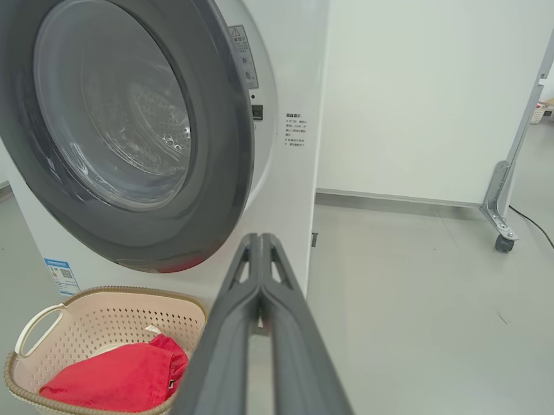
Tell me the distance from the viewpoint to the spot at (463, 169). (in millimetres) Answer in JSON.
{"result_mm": 995}
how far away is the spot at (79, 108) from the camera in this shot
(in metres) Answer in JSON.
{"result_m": 0.475}
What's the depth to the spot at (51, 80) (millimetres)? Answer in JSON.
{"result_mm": 437}
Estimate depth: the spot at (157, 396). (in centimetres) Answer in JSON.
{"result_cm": 42.6}
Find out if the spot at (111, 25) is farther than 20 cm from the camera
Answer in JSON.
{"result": true}
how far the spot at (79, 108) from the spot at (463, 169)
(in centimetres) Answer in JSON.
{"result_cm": 103.1}
